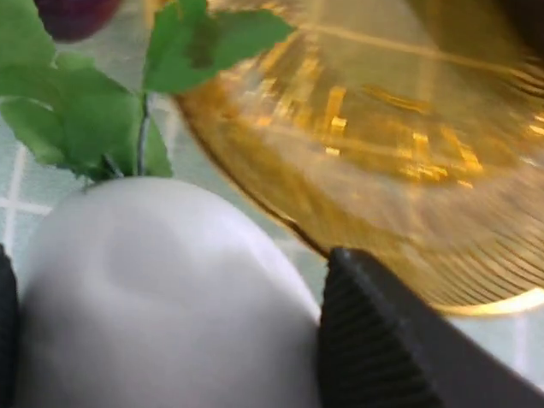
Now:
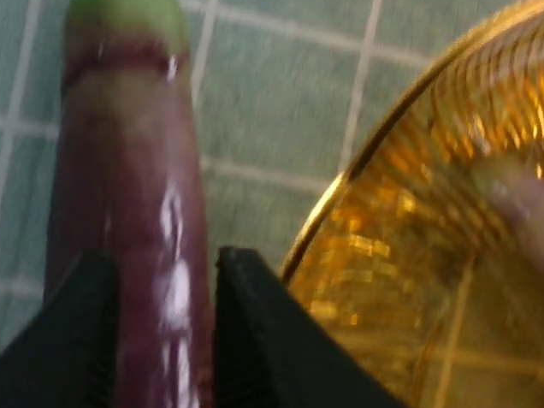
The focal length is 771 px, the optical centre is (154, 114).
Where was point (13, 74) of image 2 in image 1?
out of view
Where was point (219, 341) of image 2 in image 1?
on the gripper
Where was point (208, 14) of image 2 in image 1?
out of view
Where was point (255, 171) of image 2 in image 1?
out of view
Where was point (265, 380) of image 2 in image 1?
on the gripper
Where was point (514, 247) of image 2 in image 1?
out of view
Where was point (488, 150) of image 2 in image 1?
out of view
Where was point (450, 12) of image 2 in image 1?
out of view
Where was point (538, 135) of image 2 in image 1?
out of view
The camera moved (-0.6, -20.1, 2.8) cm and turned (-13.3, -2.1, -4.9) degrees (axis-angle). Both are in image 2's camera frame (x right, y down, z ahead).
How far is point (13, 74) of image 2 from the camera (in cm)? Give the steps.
Match in image 1: out of view, so can't triangulate
Depth by eye ≈ 20.0 cm
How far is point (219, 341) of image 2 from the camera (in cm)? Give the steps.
Match in image 1: it moves with the camera, so can't triangulate
Depth by eye ≈ 11.0 cm
